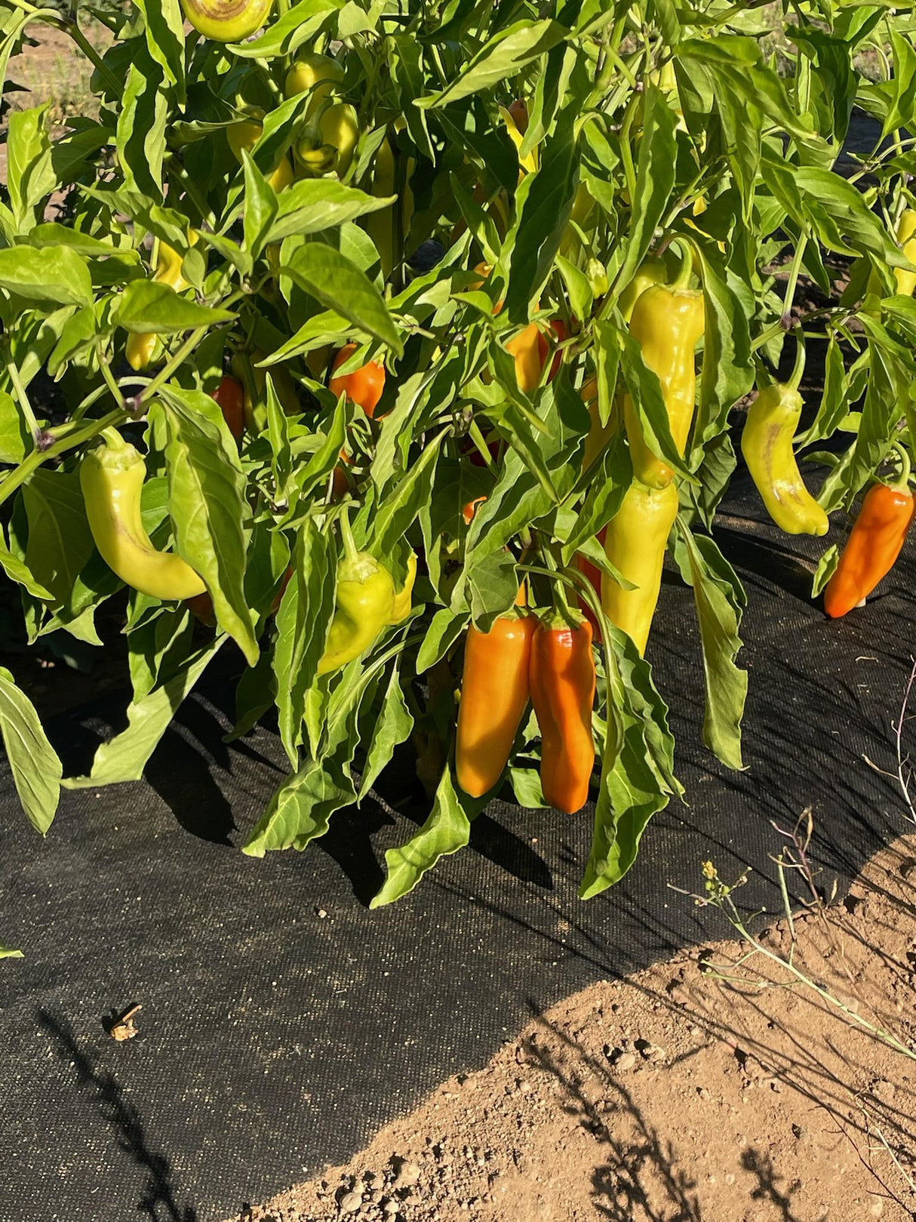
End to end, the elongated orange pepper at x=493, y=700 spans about 0.124 meters.
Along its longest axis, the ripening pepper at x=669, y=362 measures 0.142 meters.
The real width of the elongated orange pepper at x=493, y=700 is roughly 0.043 meters.
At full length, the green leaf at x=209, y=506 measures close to 0.141 meters.
